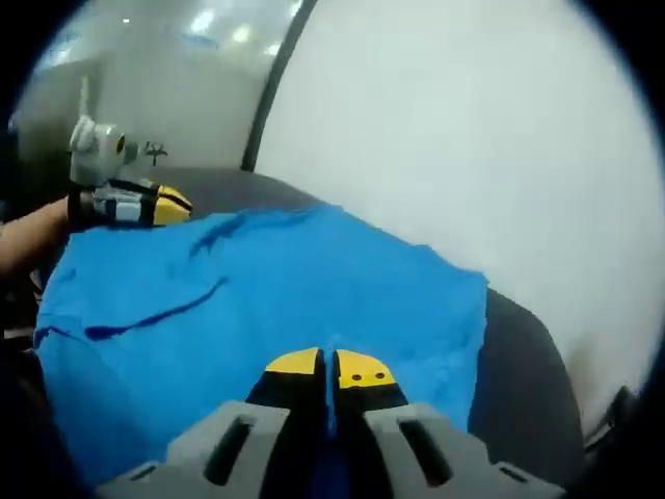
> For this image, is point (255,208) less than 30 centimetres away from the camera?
Nope.
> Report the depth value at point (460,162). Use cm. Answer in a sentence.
Point (460,162) appears at a camera distance of 46.1 centimetres.
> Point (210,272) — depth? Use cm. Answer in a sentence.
From the lens, point (210,272) is about 18.7 centimetres away.
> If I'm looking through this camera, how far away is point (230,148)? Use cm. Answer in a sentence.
Point (230,148) lies at roughly 85.9 centimetres from the camera.
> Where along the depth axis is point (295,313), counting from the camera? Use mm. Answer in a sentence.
Point (295,313) appears at a camera distance of 186 millimetres.
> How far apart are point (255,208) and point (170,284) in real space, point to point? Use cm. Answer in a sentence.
Point (170,284) lies at a distance from point (255,208) of about 30.5 centimetres.
